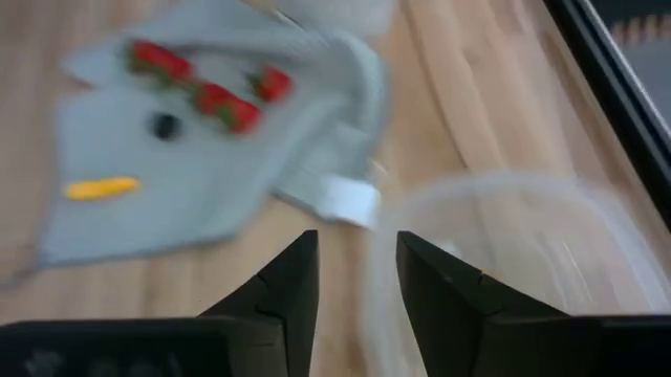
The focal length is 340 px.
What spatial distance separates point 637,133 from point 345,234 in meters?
0.244

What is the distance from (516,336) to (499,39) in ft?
1.177

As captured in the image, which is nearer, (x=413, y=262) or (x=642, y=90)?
(x=413, y=262)

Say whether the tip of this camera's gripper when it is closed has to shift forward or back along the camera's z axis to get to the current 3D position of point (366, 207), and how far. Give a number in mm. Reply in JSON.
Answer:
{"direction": "forward", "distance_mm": 168}

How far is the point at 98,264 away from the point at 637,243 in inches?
16.66

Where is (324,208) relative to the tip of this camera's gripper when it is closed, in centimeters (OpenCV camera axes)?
(-1.7, -0.2, 16.6)

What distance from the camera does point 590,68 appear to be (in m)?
0.302

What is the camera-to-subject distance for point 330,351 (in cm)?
24.1

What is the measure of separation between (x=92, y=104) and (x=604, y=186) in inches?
18.01

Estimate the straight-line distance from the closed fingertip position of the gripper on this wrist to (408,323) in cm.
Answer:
15.9

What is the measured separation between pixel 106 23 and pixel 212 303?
366 millimetres

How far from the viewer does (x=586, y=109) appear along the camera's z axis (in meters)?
0.294

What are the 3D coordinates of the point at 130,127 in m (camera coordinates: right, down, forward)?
(-0.197, -0.059, 0.329)

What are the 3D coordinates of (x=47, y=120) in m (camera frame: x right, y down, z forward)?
(-0.298, -0.070, 0.352)

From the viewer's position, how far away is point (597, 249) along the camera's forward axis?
0.811ft

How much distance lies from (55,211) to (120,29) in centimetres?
20.4

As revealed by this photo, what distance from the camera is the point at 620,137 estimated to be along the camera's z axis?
0.279m

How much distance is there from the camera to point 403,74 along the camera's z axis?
329 mm

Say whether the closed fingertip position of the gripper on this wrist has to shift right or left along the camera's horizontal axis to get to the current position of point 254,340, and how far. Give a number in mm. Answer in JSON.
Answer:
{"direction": "left", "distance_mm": 21}

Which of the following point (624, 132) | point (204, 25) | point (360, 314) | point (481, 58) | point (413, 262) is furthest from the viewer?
point (204, 25)

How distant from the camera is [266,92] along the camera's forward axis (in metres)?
0.312

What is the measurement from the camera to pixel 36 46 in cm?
40.0

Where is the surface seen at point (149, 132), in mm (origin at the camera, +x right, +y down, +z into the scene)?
(-177, -53, 326)

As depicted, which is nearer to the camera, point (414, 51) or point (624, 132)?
point (624, 132)

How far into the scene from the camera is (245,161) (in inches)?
11.59

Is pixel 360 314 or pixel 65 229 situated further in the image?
pixel 65 229

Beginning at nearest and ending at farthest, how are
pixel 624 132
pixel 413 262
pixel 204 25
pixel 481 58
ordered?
1. pixel 413 262
2. pixel 624 132
3. pixel 481 58
4. pixel 204 25
